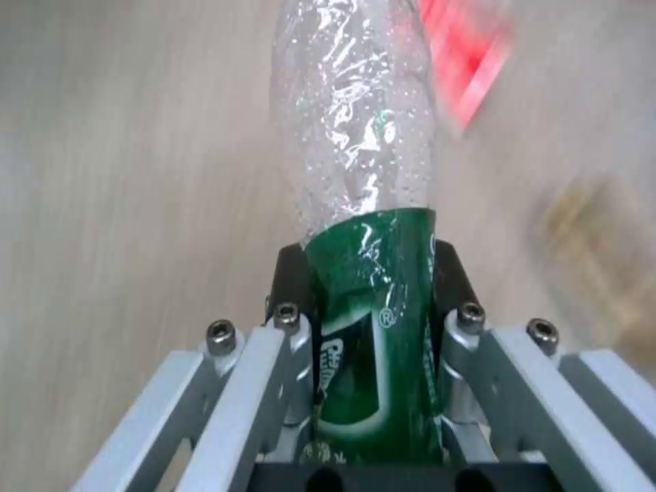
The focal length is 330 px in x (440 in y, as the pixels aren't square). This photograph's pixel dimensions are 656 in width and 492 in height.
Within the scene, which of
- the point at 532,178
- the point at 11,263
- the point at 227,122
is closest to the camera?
the point at 11,263

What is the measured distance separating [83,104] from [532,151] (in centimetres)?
51.2

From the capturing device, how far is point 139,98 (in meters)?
0.32

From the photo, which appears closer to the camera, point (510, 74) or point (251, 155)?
point (251, 155)

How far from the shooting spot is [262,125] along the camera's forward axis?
1.131 ft

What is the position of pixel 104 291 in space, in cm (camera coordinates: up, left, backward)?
(-2.6, 18.0, -26.4)

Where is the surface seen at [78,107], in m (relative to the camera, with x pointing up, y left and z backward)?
(0.098, 0.233, -0.304)

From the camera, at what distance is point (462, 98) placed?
0.43m

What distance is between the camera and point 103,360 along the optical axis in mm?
250

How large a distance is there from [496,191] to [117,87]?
41.9 centimetres

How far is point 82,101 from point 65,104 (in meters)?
0.01

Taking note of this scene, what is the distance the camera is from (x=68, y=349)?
24.6cm

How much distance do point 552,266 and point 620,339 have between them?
96mm

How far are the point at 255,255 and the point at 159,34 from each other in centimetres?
21.4

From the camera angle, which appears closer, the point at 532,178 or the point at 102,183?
the point at 102,183

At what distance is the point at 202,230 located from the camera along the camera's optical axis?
0.30m

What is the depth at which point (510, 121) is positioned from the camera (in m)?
0.44

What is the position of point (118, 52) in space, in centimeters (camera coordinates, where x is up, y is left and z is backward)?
(14.8, 21.3, -33.0)

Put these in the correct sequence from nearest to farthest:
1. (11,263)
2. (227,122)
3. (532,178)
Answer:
1. (11,263)
2. (227,122)
3. (532,178)

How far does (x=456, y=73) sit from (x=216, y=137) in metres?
0.31

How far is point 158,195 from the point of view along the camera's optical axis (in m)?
0.30

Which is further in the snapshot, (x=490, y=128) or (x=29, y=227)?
(x=490, y=128)

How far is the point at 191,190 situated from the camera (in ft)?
1.00
